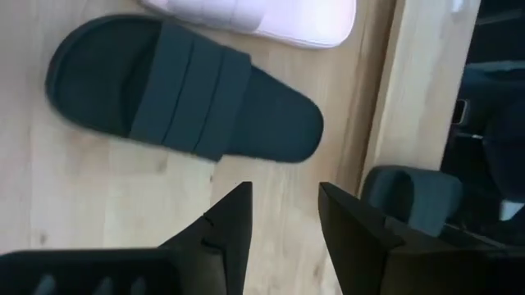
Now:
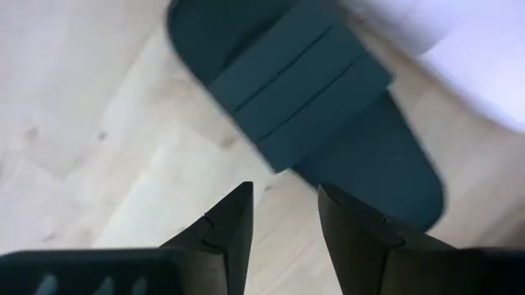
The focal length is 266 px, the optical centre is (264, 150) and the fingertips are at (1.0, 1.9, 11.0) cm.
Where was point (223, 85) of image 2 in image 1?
[142, 126]
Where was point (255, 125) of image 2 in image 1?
[185, 140]
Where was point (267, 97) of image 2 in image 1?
[181, 116]
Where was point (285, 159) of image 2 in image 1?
[219, 149]
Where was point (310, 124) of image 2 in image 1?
[221, 116]
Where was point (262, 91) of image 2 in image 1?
[175, 114]
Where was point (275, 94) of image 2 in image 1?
[185, 111]
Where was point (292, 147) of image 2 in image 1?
[219, 139]
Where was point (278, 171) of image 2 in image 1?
[218, 160]
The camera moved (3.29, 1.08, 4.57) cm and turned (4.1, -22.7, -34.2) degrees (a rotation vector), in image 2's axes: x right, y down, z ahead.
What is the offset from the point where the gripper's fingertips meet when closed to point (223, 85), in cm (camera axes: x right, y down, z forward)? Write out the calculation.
Match in image 1: (142, 126)
Lens distortion: small
Without the rotation = (142, 126) rotated by (-4.1, 22.7, 34.2) degrees = (275, 116)
Shift in x = 275 - 223 = 52 px
Pixels from centre = 275 - 264 = 11 px
Depth = (focal length * move right - pixels from centre * move ahead) / shift = (266 * 3.29 - 11 * 4.57) / 52 = (875.14 - 50.27) / 52 = 824.87 / 52 = 15.9 cm
Right of the camera = (x - centre x) * depth / focal length = (223 - 264) * 15.9 / 266 = -2.5 cm
Down from the camera = (y - centre y) * depth / focal length = (85 - 150) * 15.9 / 266 = -3.9 cm
Offset = (right, down, depth) - fingertips = (-2.5, -3.9, 15.9) - (1.0, 1.9, 11.0) = (-3.5, -5.8, 4.9) cm
If I closed now, would that point be between the fingertips? no
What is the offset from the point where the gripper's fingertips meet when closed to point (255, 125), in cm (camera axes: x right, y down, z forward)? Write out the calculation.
Match in image 1: (185, 140)
Lens distortion: small
Without the rotation = (185, 140) rotated by (-4.1, 22.7, 34.2) degrees = (300, 147)
Shift in x = 300 - 255 = 45 px
Pixels from centre = 300 - 264 = 36 px
Depth = (focal length * move right - pixels from centre * move ahead) / shift = (266 * 3.29 - 36 * 4.57) / 45 = (875.14 - 164.52) / 45 = 710.62 / 45 = 15.8 cm
Right of the camera = (x - centre x) * depth / focal length = (255 - 264) * 15.8 / 266 = -0.5 cm
Down from the camera = (y - centre y) * depth / focal length = (125 - 150) * 15.8 / 266 = -1.5 cm
Offset = (right, down, depth) - fingertips = (-0.5, -1.5, 15.8) - (1.0, 1.9, 11.0) = (-1.5, -3.4, 4.8) cm
If I closed now, would that point be between the fingertips? no
